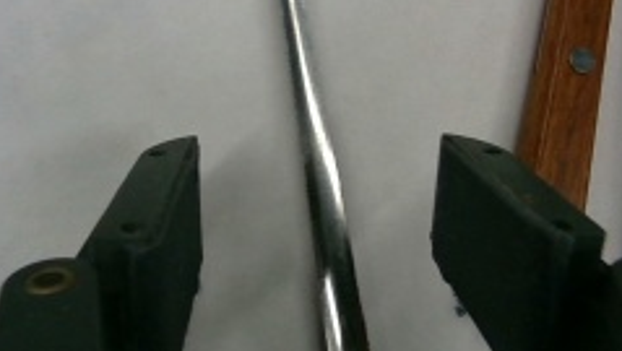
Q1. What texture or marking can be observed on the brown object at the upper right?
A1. It displays a streaked wood grain.

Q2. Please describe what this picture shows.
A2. The picture shows a slender, shiny metal object lying on a pale surface between two dark gripper fingers, with part of a brown wooden object bearing a round metal rivet at the right.

Q3. Give the depth of the spot at (597, 167) relative to the camera. Report lengths in meters.
A3. Approx. 0.138 m.

